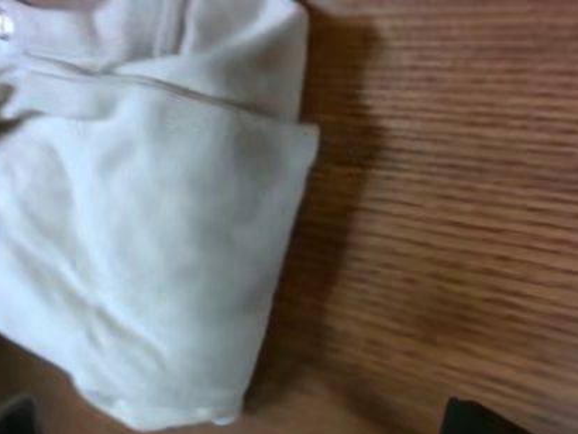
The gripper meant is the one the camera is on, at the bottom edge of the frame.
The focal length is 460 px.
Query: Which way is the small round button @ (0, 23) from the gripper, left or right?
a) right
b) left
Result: b)
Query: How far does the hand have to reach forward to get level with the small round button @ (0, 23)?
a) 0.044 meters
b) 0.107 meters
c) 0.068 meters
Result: c)
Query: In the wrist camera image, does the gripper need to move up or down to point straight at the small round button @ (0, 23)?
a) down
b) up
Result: b)
